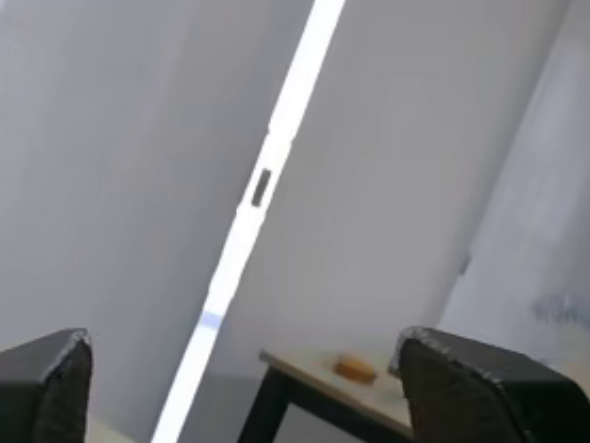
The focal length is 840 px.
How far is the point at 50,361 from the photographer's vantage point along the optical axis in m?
0.080

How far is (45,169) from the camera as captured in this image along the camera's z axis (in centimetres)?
101.4

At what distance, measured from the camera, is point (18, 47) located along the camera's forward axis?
932 mm

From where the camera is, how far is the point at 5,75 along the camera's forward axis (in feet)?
3.028

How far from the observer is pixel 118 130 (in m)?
1.110

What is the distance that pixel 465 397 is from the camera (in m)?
0.083

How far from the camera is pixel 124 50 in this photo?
1078mm

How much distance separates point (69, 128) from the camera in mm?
1030

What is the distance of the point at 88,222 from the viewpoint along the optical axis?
110.7cm
